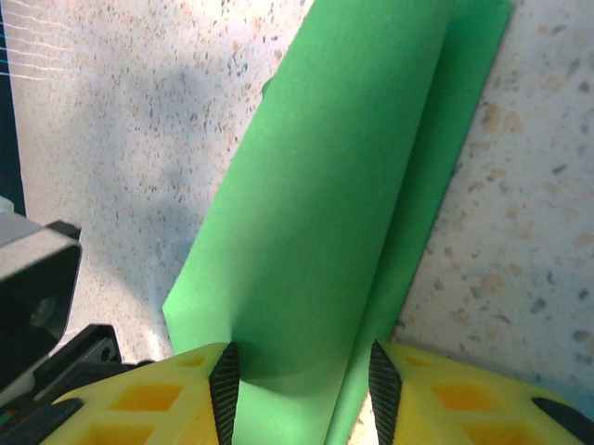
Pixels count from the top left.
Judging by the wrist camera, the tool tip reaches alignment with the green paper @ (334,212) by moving up.
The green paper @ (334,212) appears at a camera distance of eight centimetres.
